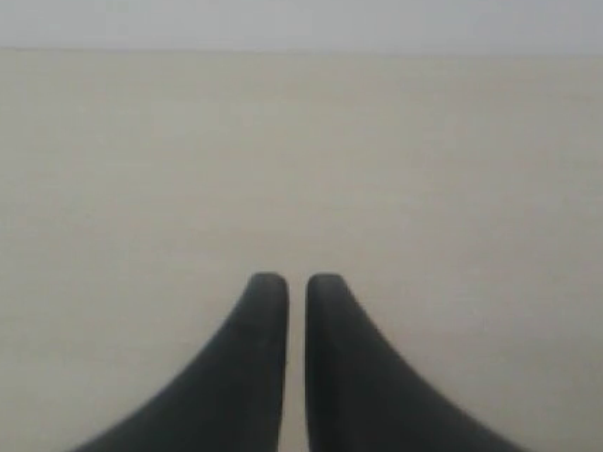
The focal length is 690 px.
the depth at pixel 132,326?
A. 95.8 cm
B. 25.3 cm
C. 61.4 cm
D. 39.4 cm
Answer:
D
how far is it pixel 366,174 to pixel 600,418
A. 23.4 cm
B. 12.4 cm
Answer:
A
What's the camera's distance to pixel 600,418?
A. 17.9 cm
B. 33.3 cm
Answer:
B
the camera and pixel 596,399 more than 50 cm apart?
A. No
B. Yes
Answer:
A
